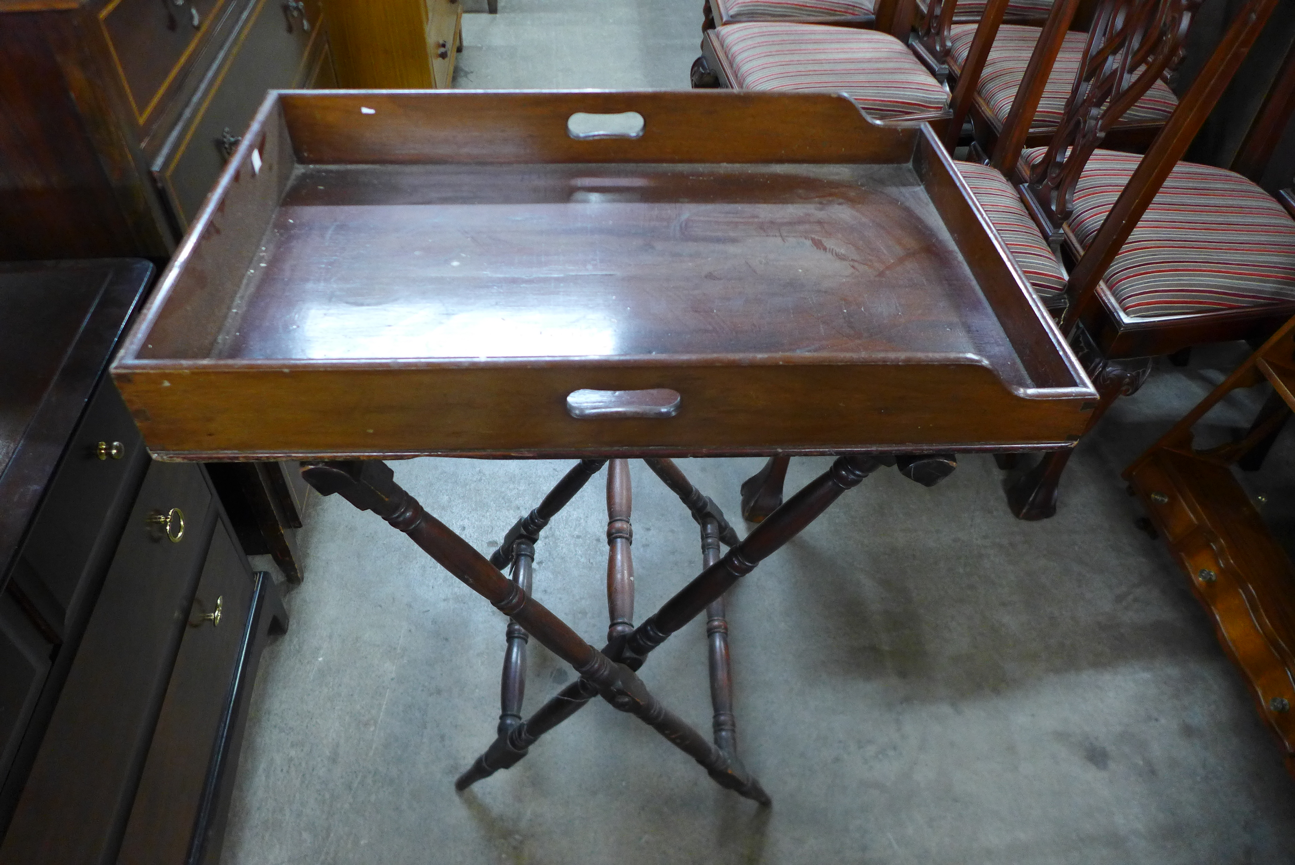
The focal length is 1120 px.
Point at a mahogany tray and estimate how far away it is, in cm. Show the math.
Position in the image: (595, 286)
Endpoints: (159, 286), (1030, 293)
Span in the image = √((1030 − 159)² + (293 − 286)²) = 871 px
Real span ≈ 67.6 cm
Distance = focal length × real span / span in the image = 1120 × 67.6 / 871 = 86.9 cm
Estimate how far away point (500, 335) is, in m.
0.834
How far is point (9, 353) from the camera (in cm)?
91.0
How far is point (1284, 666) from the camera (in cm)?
131.3
